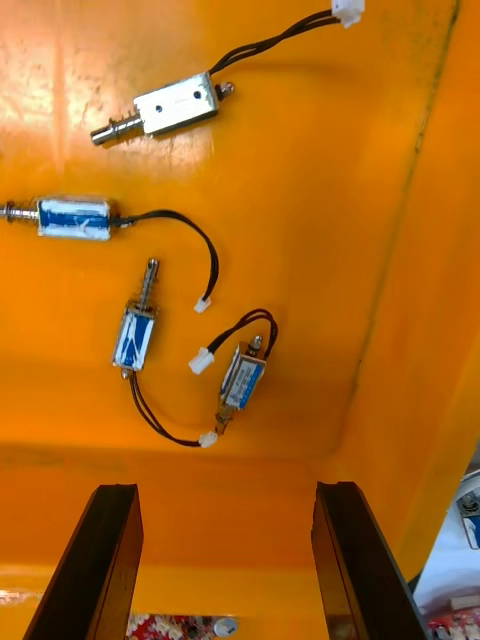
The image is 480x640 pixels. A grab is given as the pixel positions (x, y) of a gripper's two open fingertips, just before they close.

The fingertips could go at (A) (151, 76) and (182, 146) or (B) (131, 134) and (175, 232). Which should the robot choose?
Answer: A

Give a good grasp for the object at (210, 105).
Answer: [[144, 63], [178, 159]]

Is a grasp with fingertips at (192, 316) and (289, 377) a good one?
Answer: Yes

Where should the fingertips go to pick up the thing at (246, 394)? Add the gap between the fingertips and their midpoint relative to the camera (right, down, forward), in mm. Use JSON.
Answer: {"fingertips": [[201, 369], [278, 377]], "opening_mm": 40, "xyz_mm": [5, 32, 201]}

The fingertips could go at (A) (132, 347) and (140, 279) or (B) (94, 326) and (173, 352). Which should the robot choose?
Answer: B

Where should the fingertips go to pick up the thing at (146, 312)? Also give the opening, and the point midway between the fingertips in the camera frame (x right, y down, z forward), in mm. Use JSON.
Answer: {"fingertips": [[100, 308], [178, 328]], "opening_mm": 38, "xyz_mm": [-43, 4, 188]}

